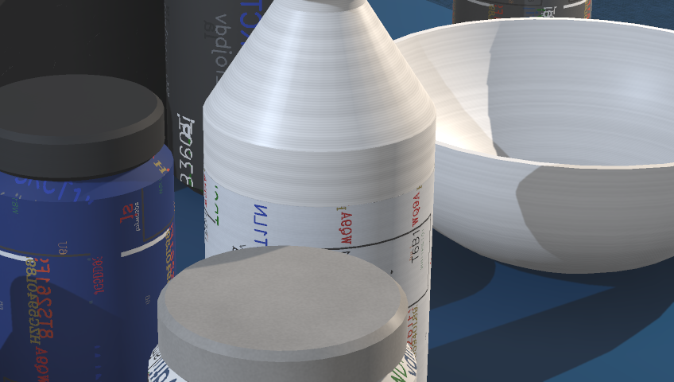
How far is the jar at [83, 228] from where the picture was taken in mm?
About 564 mm.

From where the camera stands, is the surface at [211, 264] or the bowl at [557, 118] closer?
The surface at [211, 264].

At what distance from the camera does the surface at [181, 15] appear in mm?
About 735 mm.

